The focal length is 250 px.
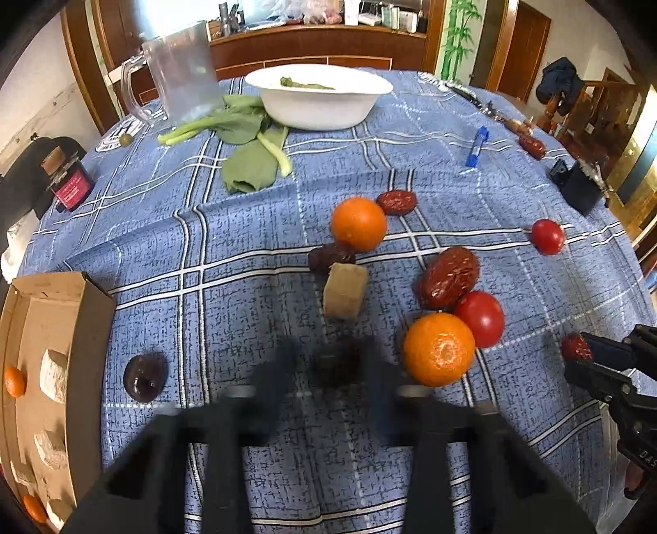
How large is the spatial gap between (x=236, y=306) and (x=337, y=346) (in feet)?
0.201

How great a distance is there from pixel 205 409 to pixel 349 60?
2.862 ft

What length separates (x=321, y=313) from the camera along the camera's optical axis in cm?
13.5

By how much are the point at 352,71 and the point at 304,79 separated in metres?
0.059

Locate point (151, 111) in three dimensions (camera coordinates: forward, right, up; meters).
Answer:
(0.303, -0.324, 0.303)

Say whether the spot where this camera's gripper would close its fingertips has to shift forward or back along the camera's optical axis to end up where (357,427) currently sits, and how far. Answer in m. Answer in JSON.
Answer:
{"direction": "back", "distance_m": 0.024}

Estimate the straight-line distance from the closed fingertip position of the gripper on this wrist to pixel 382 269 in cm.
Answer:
5.5

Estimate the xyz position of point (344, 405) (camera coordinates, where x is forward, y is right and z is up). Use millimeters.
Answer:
(112, 8, -63)

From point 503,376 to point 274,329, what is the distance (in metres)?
0.138

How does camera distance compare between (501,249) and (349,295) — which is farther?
(501,249)

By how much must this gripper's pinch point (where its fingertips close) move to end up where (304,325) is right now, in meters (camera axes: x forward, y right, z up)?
(0.001, -0.012, 0.009)

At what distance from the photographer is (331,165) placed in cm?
19.6

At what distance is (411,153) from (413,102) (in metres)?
0.150

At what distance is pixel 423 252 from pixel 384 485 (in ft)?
0.459

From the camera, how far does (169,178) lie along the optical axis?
0.199 meters

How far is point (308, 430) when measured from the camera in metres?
0.106

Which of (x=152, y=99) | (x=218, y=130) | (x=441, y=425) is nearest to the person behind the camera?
(x=441, y=425)

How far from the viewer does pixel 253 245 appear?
15.7cm

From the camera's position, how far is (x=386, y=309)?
0.448 ft

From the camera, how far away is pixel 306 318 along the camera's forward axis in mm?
133

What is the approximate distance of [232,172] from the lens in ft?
0.631

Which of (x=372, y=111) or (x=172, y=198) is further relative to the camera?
(x=372, y=111)

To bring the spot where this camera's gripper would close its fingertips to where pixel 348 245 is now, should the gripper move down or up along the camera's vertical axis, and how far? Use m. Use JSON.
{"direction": "up", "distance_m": 0.052}

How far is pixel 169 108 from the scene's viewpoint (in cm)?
21.6

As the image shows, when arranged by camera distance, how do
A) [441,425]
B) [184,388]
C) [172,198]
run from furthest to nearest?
[172,198]
[184,388]
[441,425]

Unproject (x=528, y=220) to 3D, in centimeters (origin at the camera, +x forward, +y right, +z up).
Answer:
(17.4, 18.6, 5.2)

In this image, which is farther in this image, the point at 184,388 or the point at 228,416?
the point at 184,388
